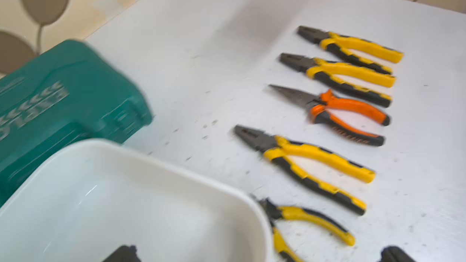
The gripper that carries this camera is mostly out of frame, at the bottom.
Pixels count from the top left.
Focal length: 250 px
- gripper tip distance to the pliers seen at (316, 104): 265 mm
